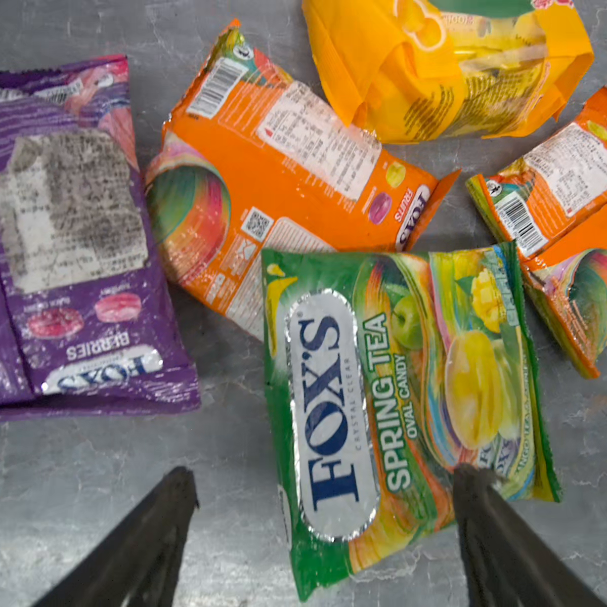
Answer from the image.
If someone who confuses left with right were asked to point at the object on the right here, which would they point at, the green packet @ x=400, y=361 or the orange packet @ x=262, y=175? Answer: the orange packet
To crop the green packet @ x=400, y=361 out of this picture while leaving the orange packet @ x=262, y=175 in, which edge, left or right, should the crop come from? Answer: right
